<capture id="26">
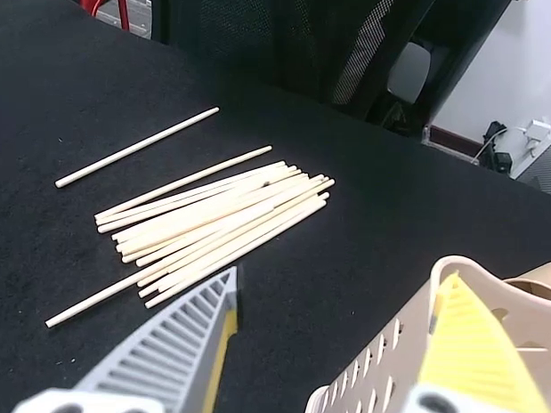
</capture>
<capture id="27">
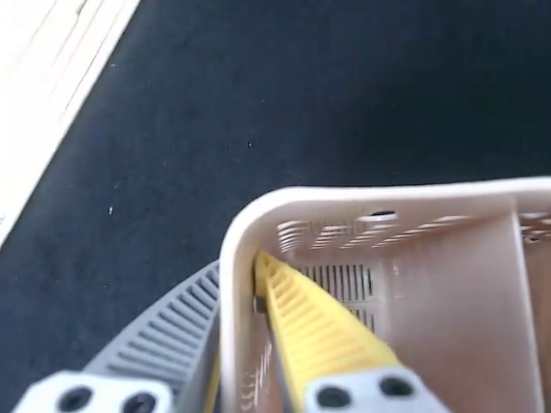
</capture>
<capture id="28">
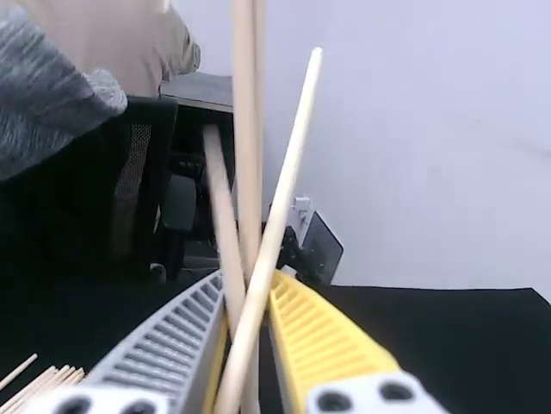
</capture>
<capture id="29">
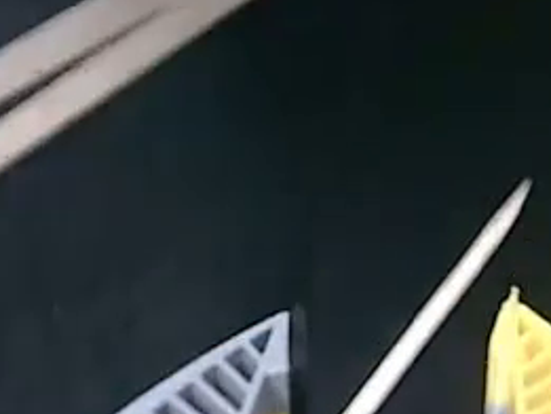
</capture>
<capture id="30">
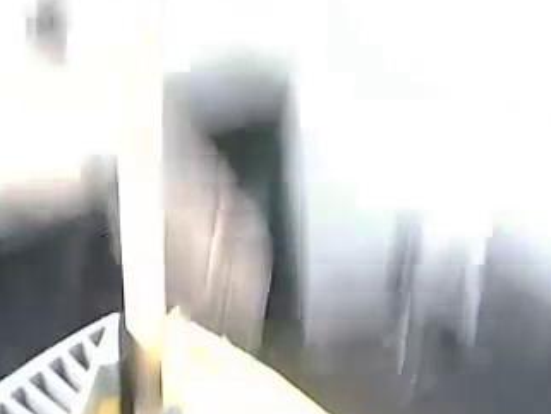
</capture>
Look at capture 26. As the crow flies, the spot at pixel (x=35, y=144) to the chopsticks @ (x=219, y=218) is 7.8 inches.
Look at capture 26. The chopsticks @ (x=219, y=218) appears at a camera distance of 14.8 inches.
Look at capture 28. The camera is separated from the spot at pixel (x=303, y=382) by 3.3 inches.
